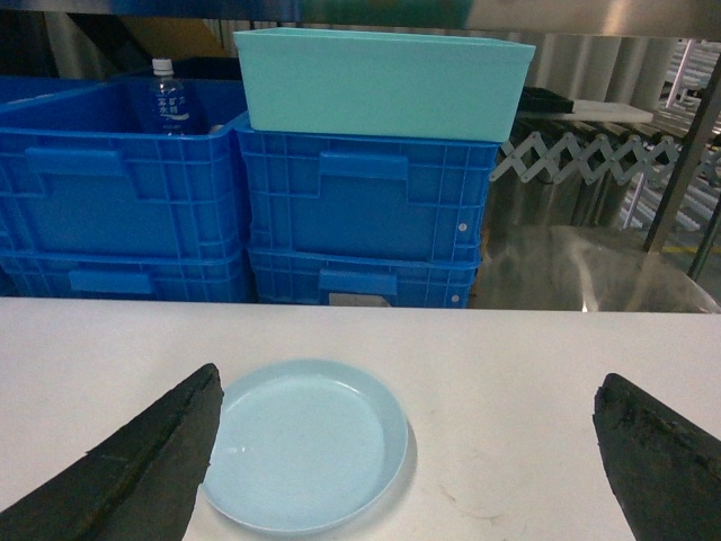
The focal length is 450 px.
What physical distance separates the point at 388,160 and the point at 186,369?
1.050 feet

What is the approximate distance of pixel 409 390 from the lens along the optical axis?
1.510 feet

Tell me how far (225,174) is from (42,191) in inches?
8.44

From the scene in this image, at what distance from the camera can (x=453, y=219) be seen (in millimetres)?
570

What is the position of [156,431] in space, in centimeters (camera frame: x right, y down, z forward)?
(-3.5, 2.6, 7.6)

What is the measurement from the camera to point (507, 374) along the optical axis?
49.1 centimetres

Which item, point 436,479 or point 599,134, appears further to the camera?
point 599,134

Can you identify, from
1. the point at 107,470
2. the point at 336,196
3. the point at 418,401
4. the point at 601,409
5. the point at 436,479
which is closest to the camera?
the point at 107,470

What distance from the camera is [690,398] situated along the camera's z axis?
475 millimetres

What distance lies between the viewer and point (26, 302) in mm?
570

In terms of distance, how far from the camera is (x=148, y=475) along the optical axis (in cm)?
7.1

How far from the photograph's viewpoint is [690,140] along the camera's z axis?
1196 millimetres

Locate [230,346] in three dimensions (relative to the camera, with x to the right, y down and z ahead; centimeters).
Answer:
(-15.3, 7.5, 50.8)

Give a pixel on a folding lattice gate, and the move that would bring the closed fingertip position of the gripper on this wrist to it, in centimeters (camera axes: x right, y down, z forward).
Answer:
(586, 158), offset (69.7, -41.4, 133.5)

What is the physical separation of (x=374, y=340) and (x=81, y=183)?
387 millimetres

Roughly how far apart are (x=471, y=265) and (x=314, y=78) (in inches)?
11.83

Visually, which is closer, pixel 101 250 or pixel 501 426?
pixel 501 426

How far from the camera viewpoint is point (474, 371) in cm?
49.1
